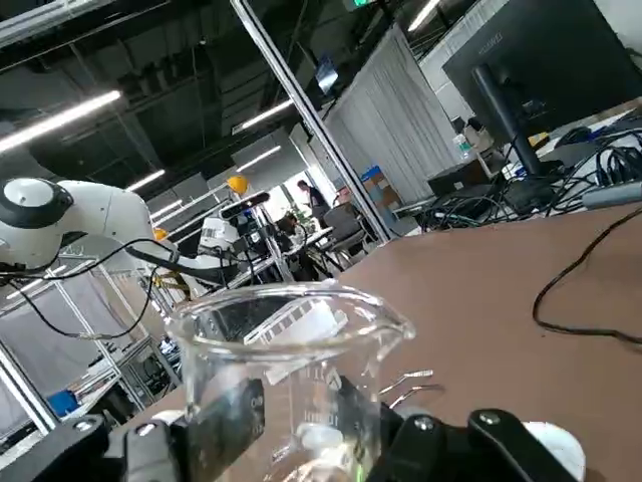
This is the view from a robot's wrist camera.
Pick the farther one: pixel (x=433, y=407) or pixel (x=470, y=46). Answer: pixel (x=470, y=46)
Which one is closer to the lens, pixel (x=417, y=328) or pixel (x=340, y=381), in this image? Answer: pixel (x=340, y=381)
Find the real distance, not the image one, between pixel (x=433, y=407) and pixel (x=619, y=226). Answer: approximately 36.7 cm
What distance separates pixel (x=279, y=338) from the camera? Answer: approximately 16.6 cm
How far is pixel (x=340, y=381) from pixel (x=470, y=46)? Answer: approximately 115.3 cm
